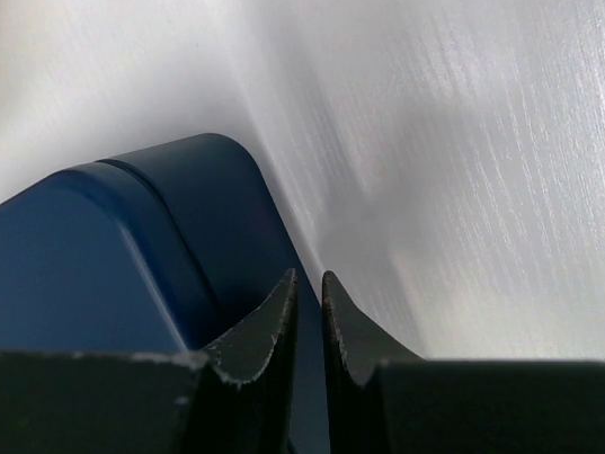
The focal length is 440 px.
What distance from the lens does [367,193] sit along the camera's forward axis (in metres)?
0.154

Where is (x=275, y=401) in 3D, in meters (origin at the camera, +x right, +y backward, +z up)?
(-0.005, -0.078, -0.031)

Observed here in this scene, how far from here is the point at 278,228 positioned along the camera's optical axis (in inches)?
6.41

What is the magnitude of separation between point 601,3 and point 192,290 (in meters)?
0.132

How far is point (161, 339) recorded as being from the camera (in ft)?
0.396

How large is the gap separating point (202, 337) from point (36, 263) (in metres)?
0.056

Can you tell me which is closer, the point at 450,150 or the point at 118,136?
the point at 450,150

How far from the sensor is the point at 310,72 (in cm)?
14.8

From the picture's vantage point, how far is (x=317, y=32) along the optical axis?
0.143 m

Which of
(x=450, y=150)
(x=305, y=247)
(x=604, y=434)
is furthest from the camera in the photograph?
(x=305, y=247)

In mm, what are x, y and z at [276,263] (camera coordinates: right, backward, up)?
(-9, -155, -13)

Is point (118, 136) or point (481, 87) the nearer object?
point (481, 87)

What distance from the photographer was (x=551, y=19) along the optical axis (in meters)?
0.116

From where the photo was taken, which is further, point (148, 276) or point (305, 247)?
point (305, 247)

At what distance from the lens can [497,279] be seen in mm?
145

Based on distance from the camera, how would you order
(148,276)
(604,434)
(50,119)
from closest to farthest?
(604,434) < (148,276) < (50,119)

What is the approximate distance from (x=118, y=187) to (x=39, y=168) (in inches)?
5.01

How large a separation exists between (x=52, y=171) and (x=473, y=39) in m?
0.193

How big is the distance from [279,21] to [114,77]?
77mm

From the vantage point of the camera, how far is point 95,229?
0.392 ft

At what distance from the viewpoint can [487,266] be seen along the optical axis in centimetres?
14.5

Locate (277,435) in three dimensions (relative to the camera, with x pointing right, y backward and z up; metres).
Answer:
(-0.005, -0.083, -0.040)

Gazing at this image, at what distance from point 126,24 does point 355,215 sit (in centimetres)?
11.4
